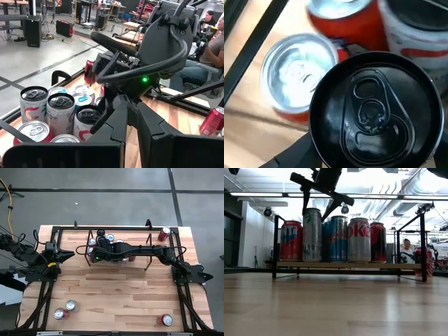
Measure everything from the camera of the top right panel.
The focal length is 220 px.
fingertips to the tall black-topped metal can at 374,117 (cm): 2.4
